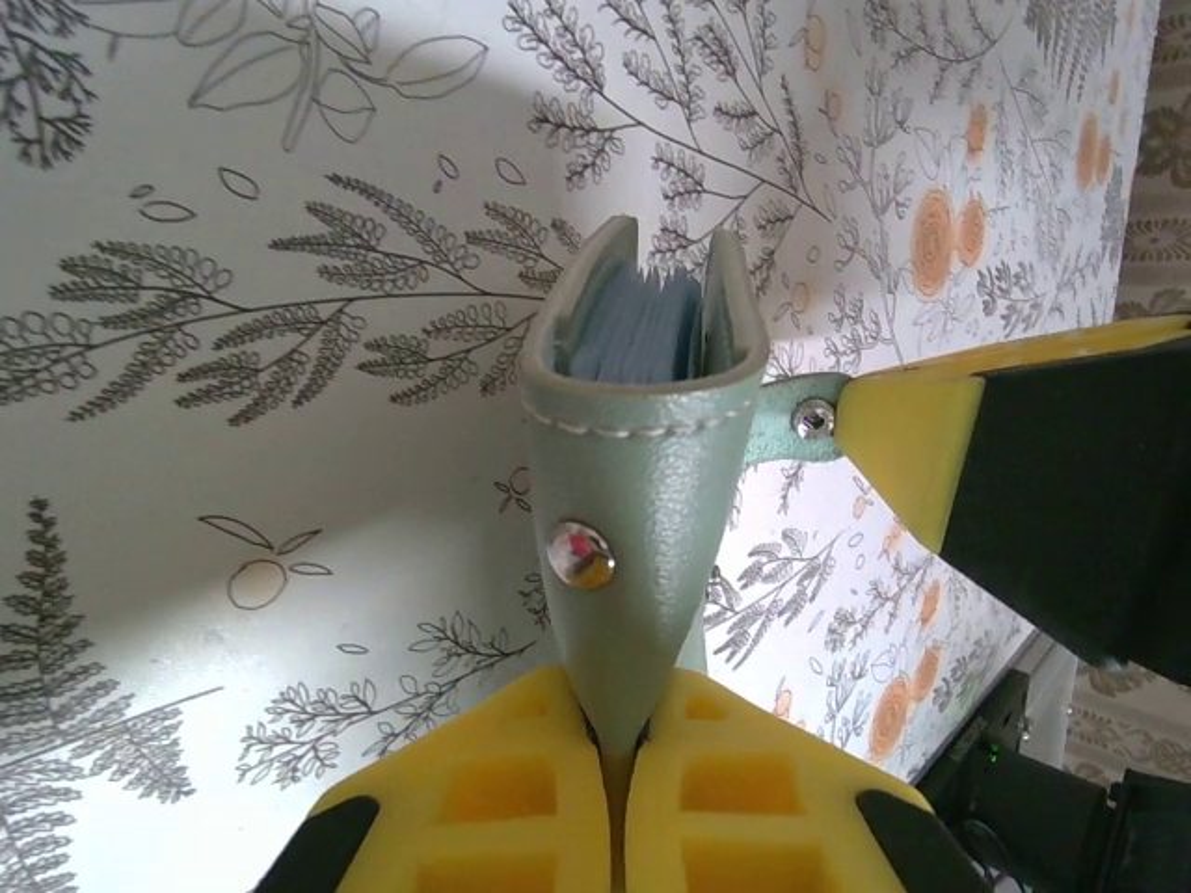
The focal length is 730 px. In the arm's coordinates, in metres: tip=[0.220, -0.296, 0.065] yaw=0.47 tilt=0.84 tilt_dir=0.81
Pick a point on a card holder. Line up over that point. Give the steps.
Card holder: at (633, 503)
Where the gripper would land: (402, 604)
Offset right in the picture ≈ -0.017 m, after correcting for the viewing angle (in raw pixels, the point is right of the landing spot)
Offset up in the picture ≈ 0.035 m
Picture right, in the arm's axes = (cos(yaw), sin(yaw)) = (cos(0.47), sin(0.47)) = (0.892, 0.453)
Picture up, in the arm's axes = (-sin(yaw), cos(yaw)) = (-0.453, 0.892)
Move = offset right * picture right + offset up * picture up = -0.017 * (0.892, 0.453) + 0.035 * (-0.453, 0.892) = (-0.031, 0.024) m
Target = tip + move = (0.220, -0.296) + (-0.031, 0.024) = (0.189, -0.272) m
Length of the move = sqrt((-0.031)^2 + 0.024^2) = 0.039 m
Already lined up (within 0.02 m)? 0.039 >= 0.02, so no
